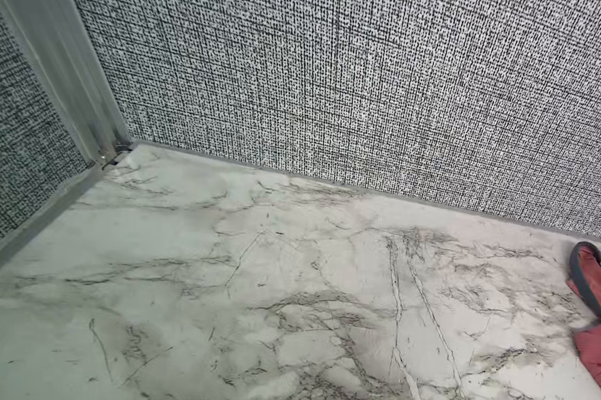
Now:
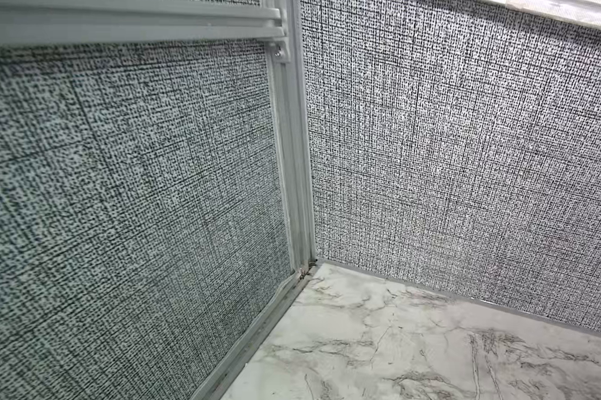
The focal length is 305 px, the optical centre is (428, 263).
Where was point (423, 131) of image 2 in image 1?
out of view
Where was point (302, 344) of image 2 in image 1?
[86, 271]
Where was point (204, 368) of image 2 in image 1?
out of view
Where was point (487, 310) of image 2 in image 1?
[408, 205]
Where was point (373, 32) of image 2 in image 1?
out of view
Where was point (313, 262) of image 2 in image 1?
[124, 146]
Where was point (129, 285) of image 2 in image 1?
out of view
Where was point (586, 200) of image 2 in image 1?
[537, 32]
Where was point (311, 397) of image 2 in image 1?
[103, 355]
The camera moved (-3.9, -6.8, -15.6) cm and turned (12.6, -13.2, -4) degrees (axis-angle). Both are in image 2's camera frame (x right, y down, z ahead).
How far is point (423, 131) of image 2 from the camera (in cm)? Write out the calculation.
Match in image 1: out of view, so can't triangulate
Depth ≈ 51.2 cm
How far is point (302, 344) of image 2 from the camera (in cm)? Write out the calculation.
Match in image 1: (86, 271)
Lens distortion: small
Corrected for the turn = (86, 271) rotated by (-12.6, 13.2, 4) degrees = (207, 314)
Disparity in x = 207 - 302 = -95 px
Pixels from centre = 207 - 428 = -221 px
Depth = (focal length · move right - pixels from centre · move ahead) / disparity = (305 · (-3.9) - (-221) · (-15.6)) / (-95) = (-1189.5 - 3447.6) / (-95) = -4637.1 / (-95) = 48.8 cm
